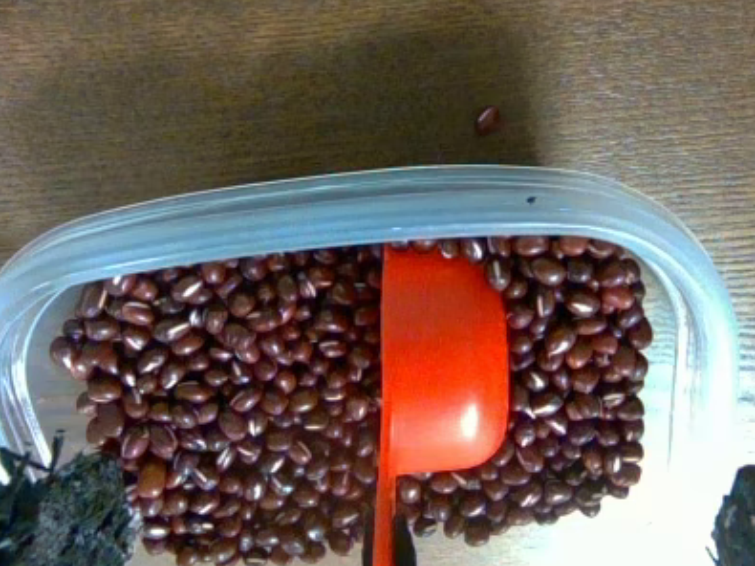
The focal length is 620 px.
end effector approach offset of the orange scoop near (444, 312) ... 5.0 cm
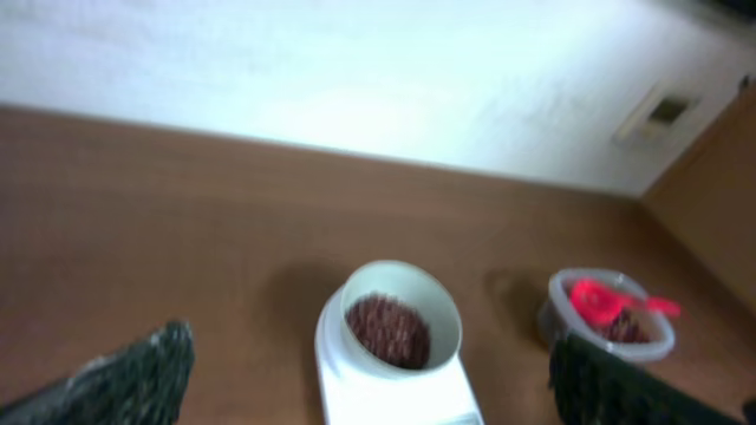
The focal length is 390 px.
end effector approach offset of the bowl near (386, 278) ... 26.2 cm
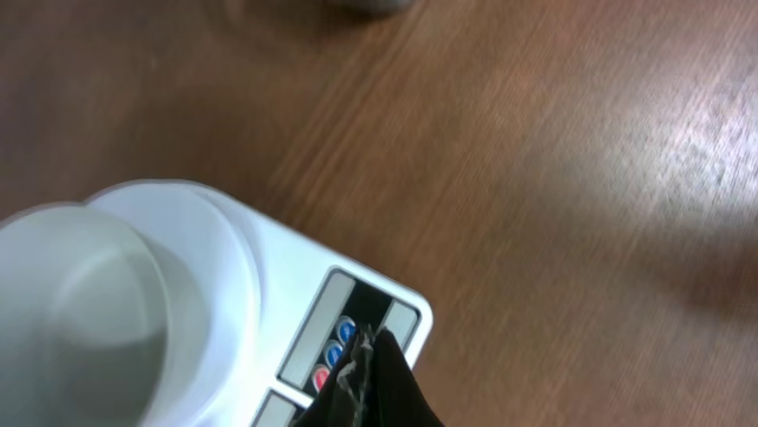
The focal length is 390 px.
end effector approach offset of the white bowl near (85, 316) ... 9.1 cm
